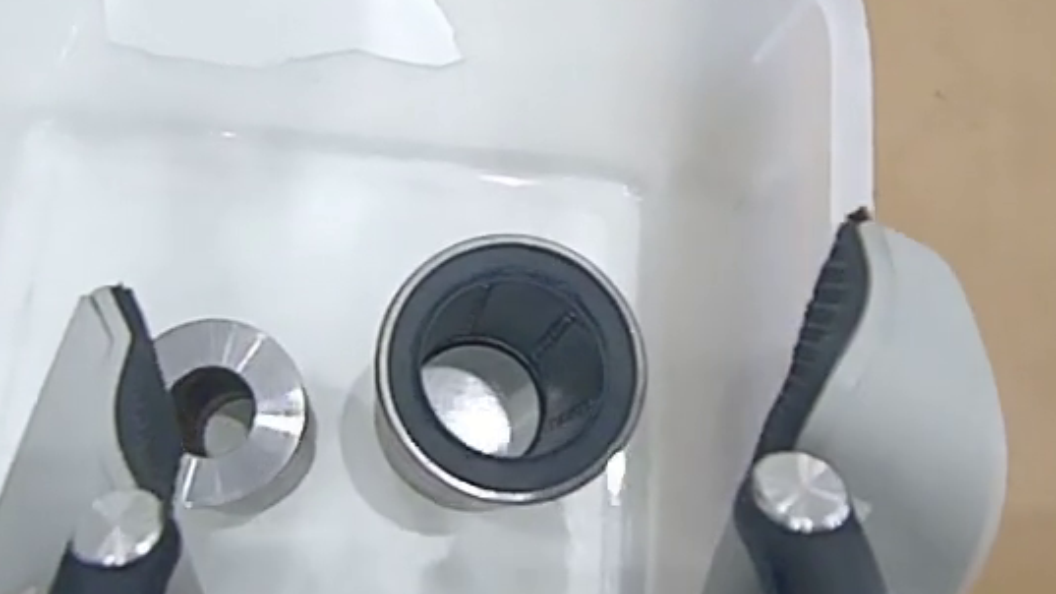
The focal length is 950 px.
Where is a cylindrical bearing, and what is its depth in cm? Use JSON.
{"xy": [506, 400], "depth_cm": 24.1}
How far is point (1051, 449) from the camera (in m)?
0.258
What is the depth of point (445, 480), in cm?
17.1
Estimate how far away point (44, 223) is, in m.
0.246
